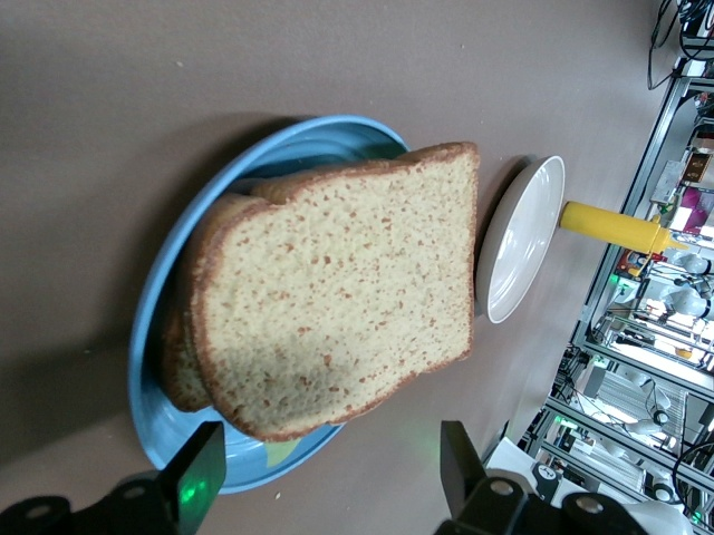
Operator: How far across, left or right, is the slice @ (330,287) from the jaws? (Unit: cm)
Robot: 0.2 left
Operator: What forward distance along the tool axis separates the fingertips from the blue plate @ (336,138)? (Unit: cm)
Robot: 5.9
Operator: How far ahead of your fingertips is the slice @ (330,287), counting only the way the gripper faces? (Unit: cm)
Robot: 2.0
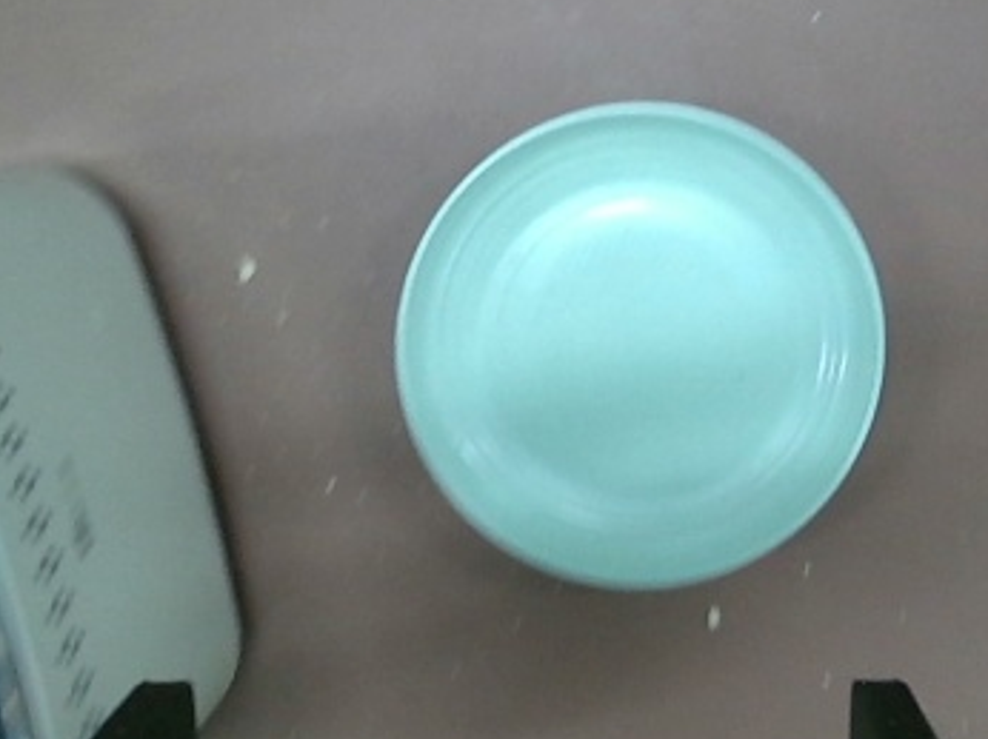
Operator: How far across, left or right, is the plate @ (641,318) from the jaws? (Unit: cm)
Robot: 2.8 right
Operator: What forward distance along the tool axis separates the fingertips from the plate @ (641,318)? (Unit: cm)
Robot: 30.9
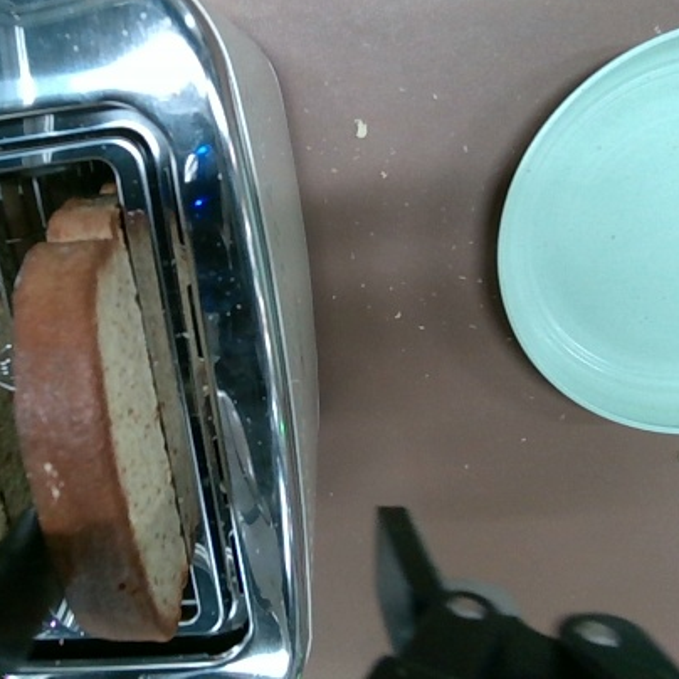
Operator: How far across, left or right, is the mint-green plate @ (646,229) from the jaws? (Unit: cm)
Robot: 20.3 right
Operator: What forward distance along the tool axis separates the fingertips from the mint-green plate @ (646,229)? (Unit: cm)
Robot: 16.5
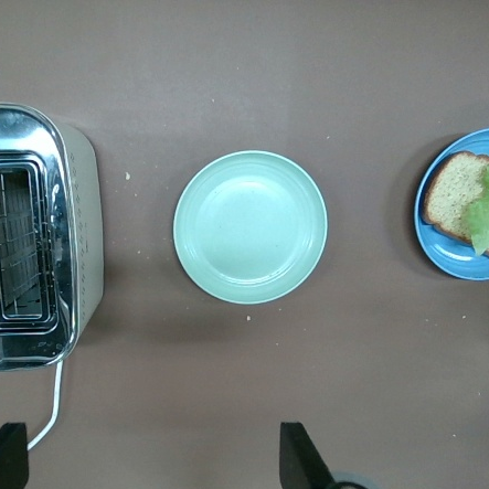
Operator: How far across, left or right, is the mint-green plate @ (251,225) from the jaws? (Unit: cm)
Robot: 10.1 right
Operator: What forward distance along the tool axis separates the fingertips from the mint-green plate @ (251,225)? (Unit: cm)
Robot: 41.4
